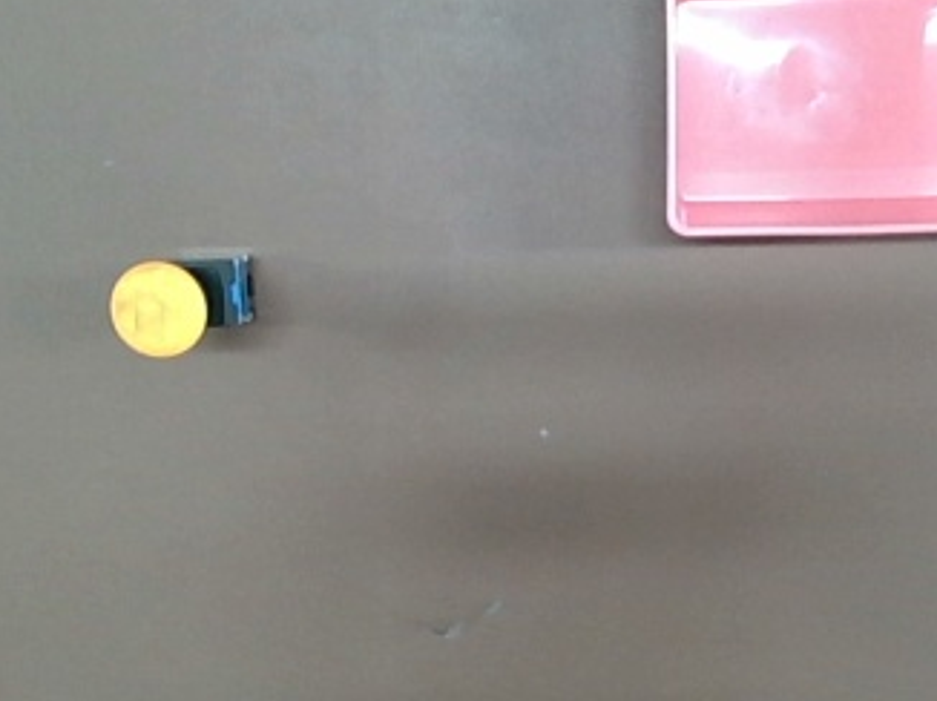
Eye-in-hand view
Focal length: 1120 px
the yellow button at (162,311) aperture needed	0.04 metres
